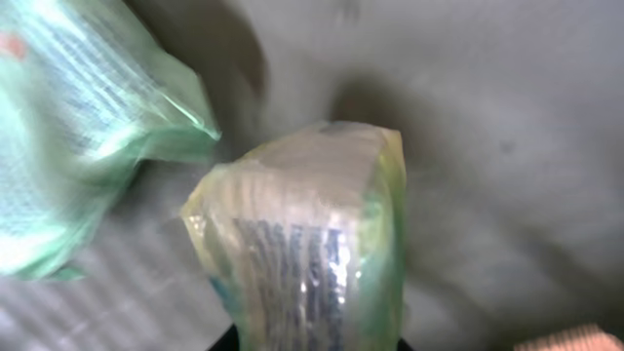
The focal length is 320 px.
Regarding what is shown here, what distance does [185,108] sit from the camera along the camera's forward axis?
0.244ft

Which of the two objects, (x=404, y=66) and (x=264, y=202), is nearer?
(x=264, y=202)

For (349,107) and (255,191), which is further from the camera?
(349,107)

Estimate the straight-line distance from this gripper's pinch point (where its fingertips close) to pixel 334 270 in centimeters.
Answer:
4.0

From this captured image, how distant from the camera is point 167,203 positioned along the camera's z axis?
0.112 m

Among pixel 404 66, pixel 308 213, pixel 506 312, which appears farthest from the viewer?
pixel 506 312

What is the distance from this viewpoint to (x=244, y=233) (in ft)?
0.206

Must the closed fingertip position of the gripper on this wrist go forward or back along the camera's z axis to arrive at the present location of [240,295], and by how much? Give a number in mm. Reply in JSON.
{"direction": "back", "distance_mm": 32}

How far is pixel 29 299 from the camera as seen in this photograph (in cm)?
12.6

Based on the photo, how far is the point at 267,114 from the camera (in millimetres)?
102

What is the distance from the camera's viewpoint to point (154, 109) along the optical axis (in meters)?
0.071

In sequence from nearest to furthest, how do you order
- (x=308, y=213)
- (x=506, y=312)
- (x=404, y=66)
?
(x=308, y=213) → (x=404, y=66) → (x=506, y=312)

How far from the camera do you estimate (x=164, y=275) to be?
12.1 cm

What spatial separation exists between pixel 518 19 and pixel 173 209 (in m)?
0.125

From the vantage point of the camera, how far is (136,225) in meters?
0.115

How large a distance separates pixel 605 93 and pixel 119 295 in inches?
7.24

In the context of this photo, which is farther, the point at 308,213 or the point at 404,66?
the point at 404,66

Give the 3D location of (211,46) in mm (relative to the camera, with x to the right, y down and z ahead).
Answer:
(-31, -39, 96)

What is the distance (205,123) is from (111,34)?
0.089 ft

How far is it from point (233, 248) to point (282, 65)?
2.32 inches

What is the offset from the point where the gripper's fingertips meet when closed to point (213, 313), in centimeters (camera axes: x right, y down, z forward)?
(-3.9, 2.1, 3.1)

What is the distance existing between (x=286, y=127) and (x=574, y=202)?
0.100m

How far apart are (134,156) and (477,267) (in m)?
0.116

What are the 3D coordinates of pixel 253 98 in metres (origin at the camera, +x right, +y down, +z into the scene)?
(-0.019, -0.025, 0.100)

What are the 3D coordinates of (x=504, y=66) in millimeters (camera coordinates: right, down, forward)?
(58, -33, 94)

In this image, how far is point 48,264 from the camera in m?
0.082

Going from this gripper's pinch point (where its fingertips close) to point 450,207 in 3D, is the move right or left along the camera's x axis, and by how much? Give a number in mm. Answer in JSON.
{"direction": "right", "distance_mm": 48}
